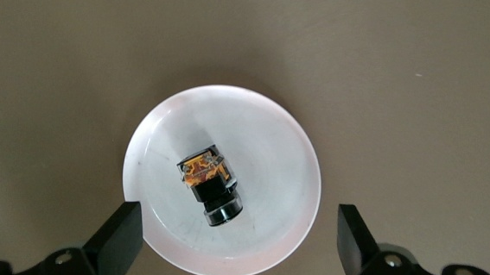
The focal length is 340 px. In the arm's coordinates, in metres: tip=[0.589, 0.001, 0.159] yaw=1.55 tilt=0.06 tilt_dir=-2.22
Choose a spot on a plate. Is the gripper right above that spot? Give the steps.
Plate: pixel (265, 146)
Spot straight below the gripper: (260, 142)
Offset right in the picture ≈ 0.005 m
Offset up in the picture ≈ -0.004 m
Picture right, in the arm's axes = (cos(yaw), sin(yaw)) = (cos(1.55), sin(1.55)) = (0.021, 1.000)
Picture up, in the arm's axes = (-sin(yaw), cos(yaw)) = (-1.000, 0.021)
Move = offset right × picture right + offset up × picture up = 0.005 × (0.021, 1.000) + (-0.004) × (-1.000, 0.021) = (0.004, 0.005) m
Goal = tip + move = (0.589, 0.001) + (0.004, 0.005) = (0.593, 0.006) m
Distance to move = √(0.004² + 0.005²) = 0.006 m
Lined up (within 0.02 m)? 0.006 < 0.02, so yes
